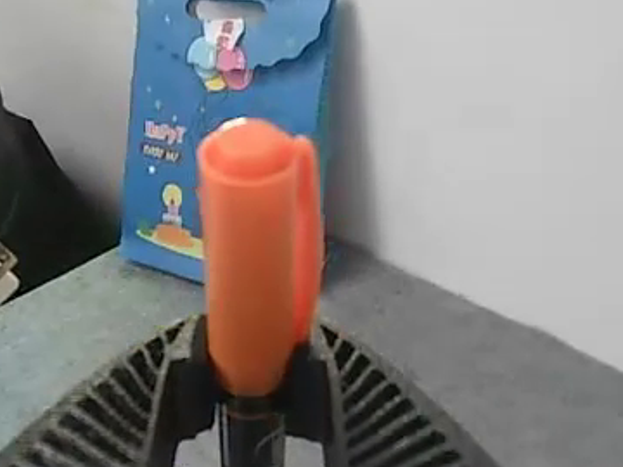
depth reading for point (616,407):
538 mm
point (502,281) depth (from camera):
634 mm
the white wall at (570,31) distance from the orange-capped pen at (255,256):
464 mm
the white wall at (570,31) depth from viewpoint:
516 mm
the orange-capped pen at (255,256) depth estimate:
111 mm
